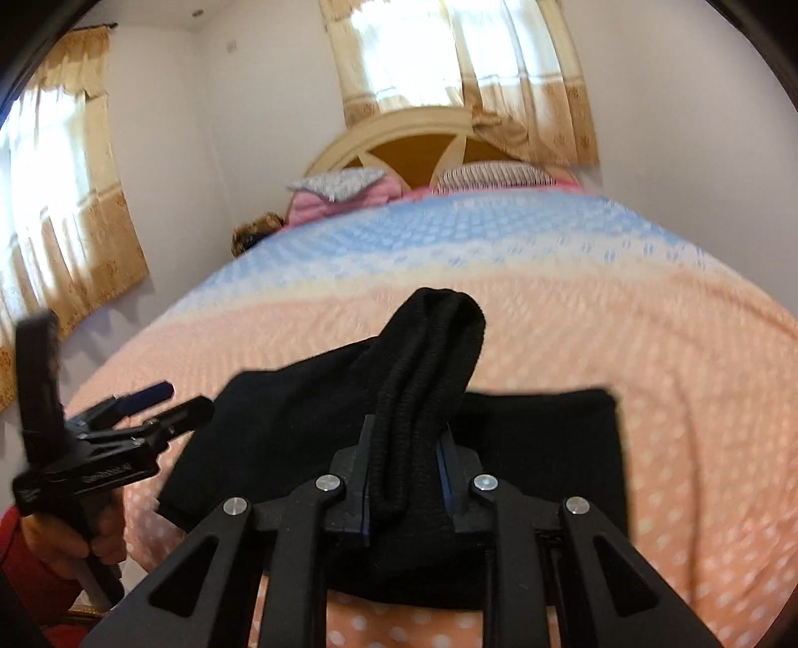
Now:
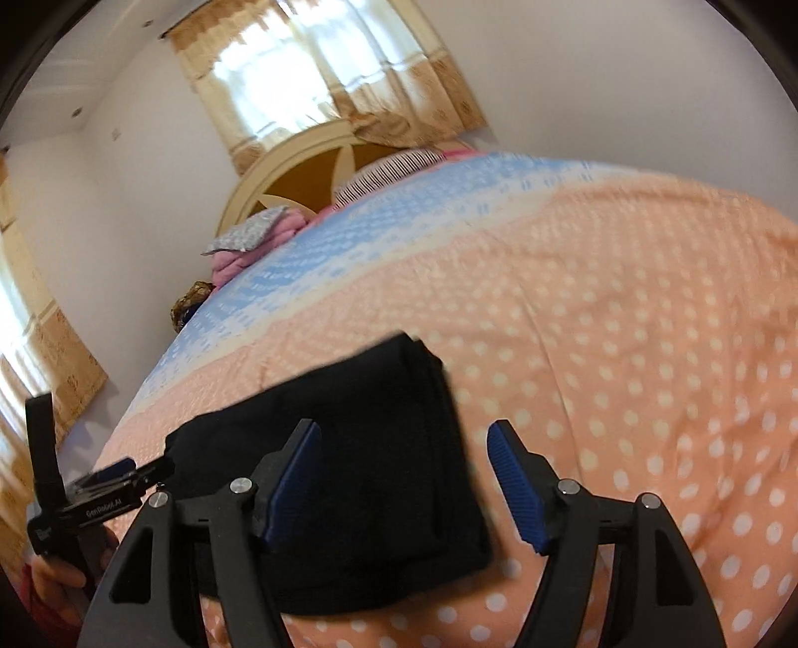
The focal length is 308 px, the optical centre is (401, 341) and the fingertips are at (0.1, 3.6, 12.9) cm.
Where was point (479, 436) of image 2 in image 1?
[635, 481]
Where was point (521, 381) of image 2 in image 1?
[667, 443]
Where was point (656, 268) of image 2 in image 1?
[759, 383]
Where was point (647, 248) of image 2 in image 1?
[754, 362]
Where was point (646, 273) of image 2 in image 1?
[753, 384]
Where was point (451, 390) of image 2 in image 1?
[621, 437]
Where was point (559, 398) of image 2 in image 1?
[693, 467]
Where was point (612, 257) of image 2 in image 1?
[731, 360]
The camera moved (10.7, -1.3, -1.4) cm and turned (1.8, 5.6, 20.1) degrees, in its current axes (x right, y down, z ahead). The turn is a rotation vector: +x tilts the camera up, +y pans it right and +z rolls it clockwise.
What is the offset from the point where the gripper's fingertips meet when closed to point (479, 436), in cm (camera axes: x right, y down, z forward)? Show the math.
Same point in image 1: (635, 481)
Lens distortion: too large to triangulate
Estimated depth ≈ 15.8 cm
Right of the camera ≈ 4.2 cm
Down from the camera ≈ 5.2 cm
Offset = (right, down, depth) - fingertips = (4.2, 5.2, 15.8) - (0.1, 3.6, 12.9) = (4.1, 1.6, 2.9) cm
Between the fingers? no
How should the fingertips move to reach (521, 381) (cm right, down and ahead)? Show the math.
Same point in image 1: (667, 443)
Lens distortion: too large to triangulate
Estimated depth ≈ 16.7 cm
Right of the camera ≈ 6.9 cm
Down from the camera ≈ 2.3 cm
Offset = (right, down, depth) - fingertips = (6.9, 2.3, 16.7) - (0.1, 3.6, 12.9) = (6.8, -1.3, 3.8) cm
Between the fingers? no
